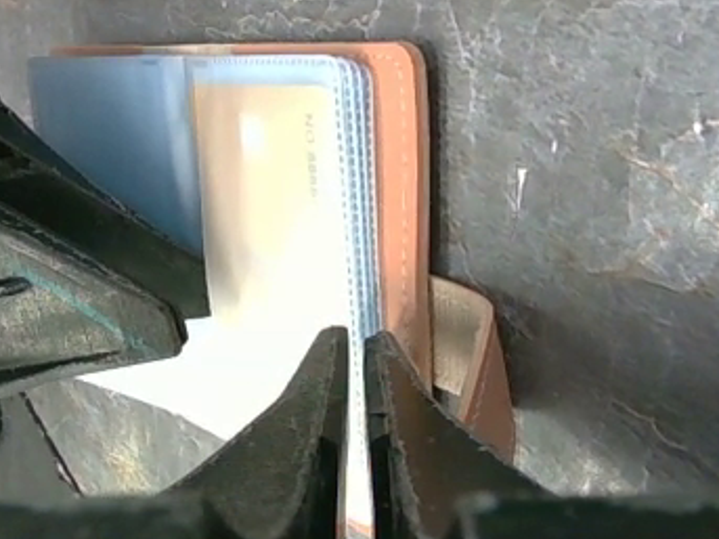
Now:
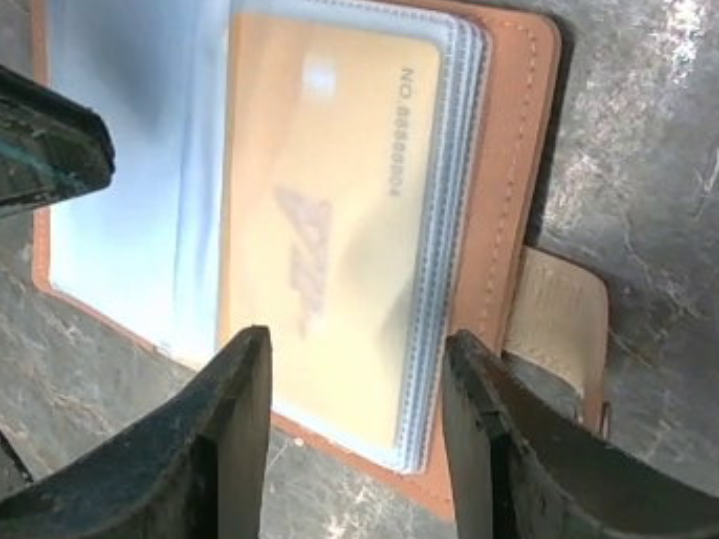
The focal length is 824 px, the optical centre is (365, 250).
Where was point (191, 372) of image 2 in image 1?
[192, 425]
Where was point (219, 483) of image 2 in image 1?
on the gripper
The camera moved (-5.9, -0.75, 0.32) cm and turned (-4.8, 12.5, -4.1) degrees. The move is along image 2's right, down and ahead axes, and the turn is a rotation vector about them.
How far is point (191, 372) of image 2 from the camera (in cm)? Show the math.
Match in image 1: (192, 425)
Lens distortion: small
Without the rotation = (192, 425) rotated by (4.8, -12.5, 4.1) degrees = (-15, 344)
Disparity in x = -15 - 191 = -206 px
Pixels from centre = -15 - 365 = -380 px
Depth = (focal length * move right - pixels from centre * move ahead) / disparity = (824 * (-5.9) - (-380) * 0.32) / (-206) = (-4861.6 - (-121.6)) / (-206) = -4740 / (-206) = 23.0 cm
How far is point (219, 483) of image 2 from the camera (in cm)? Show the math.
Match in image 1: it moves with the camera, so can't triangulate
Estimated depth ≈ 9.2 cm
